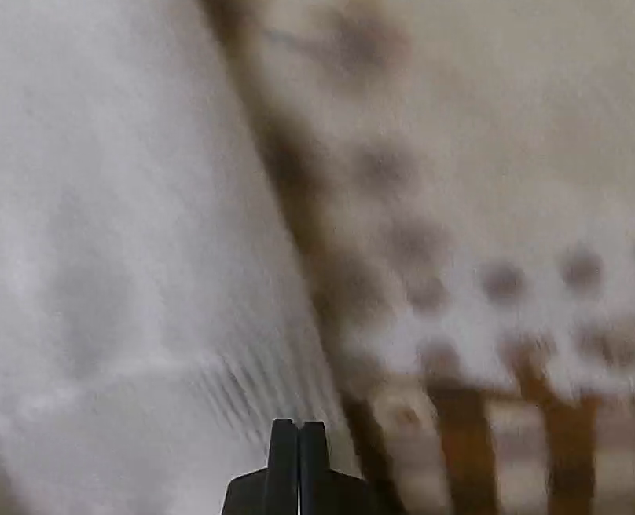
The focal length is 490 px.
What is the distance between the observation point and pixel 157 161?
0.425 ft

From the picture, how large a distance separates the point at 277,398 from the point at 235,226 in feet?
0.168

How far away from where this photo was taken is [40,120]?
0.140 meters

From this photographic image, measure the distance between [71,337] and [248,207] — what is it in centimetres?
8.0

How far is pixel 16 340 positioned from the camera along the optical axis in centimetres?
16.0

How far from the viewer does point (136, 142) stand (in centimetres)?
13.0

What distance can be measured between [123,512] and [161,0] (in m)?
0.187

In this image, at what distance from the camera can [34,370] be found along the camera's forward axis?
16.1 cm

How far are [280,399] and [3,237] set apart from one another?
117 mm

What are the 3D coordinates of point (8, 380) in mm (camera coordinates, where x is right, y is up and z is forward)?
(-126, -47, 167)

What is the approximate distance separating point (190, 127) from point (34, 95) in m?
0.064

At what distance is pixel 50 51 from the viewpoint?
133mm

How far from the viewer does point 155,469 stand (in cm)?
15.8

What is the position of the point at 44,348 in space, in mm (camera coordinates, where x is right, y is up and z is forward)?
(-99, -31, 157)

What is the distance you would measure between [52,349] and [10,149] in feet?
0.242

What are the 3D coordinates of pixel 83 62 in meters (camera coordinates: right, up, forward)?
(-0.071, 0.062, 0.130)

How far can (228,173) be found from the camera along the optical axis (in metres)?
0.129

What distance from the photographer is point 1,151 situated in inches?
5.79
